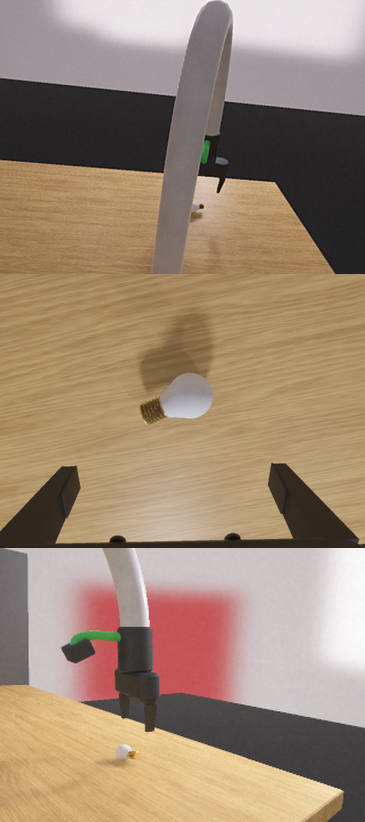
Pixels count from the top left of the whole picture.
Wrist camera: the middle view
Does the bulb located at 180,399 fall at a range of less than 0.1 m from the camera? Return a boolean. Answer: false
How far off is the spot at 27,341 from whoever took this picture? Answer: roughly 16.8 cm
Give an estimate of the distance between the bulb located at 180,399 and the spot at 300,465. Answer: roughly 11.5 cm
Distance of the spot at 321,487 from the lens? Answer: roughly 22.8 cm
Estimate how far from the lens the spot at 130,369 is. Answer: roughly 17.8 cm
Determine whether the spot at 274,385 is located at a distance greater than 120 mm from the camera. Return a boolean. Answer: true
